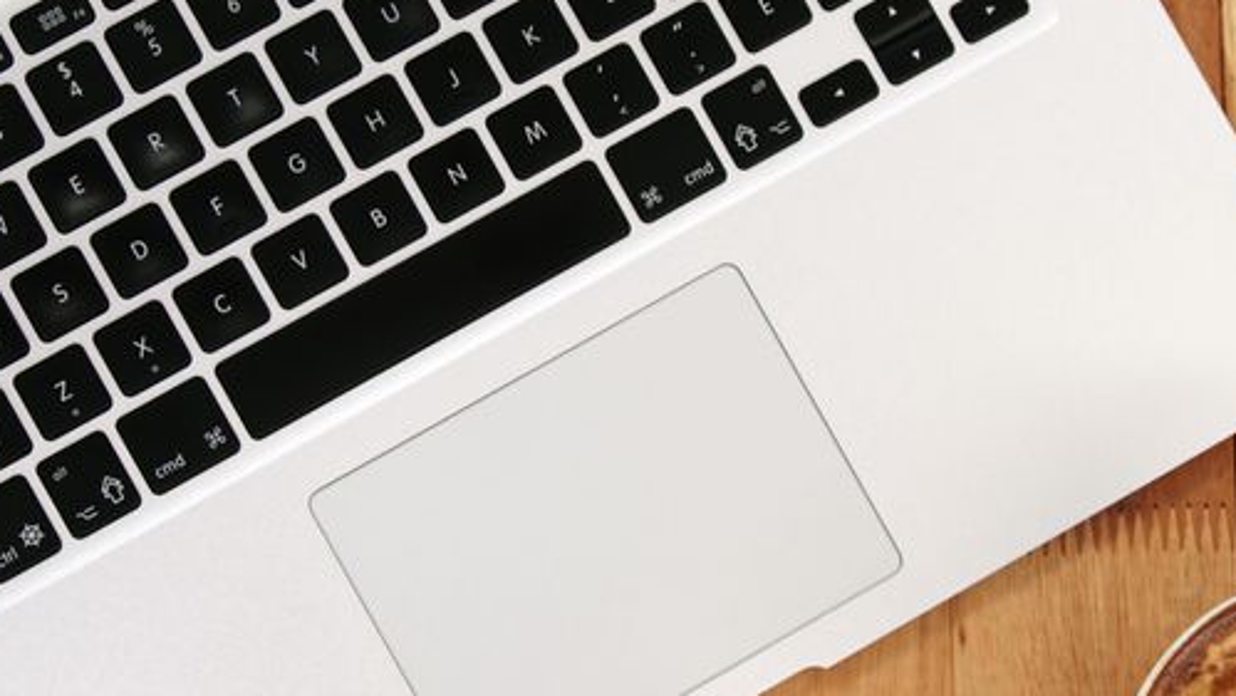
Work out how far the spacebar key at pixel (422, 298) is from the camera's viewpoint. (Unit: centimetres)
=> 52.9 centimetres
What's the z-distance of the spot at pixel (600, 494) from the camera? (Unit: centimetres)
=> 53.7 centimetres
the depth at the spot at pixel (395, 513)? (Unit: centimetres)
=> 53.1 centimetres
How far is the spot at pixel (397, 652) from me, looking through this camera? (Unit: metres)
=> 0.532 metres
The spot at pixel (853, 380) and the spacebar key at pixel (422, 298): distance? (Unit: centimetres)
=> 9.4 centimetres
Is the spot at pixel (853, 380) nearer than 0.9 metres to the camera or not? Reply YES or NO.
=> YES
